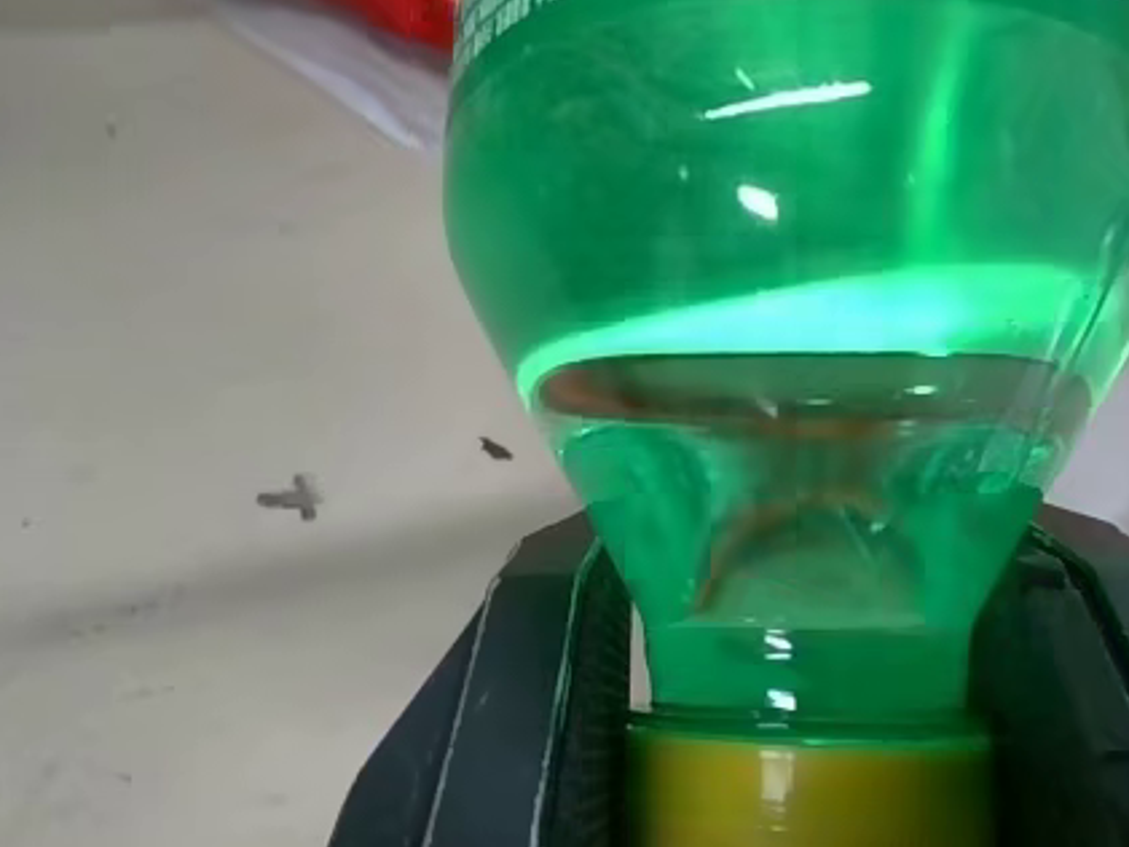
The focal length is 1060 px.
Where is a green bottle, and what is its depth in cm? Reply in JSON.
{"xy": [813, 121], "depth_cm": 6.6}
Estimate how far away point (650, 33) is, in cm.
6.6
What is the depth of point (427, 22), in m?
0.192
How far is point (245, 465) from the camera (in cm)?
16.1
